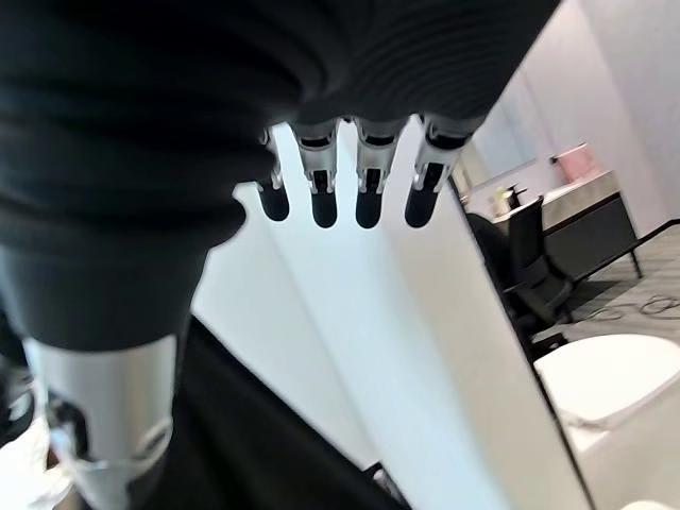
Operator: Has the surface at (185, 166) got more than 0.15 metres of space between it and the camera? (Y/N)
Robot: N
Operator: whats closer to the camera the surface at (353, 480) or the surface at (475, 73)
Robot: The surface at (475, 73)
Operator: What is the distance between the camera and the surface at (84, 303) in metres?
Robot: 0.07 metres
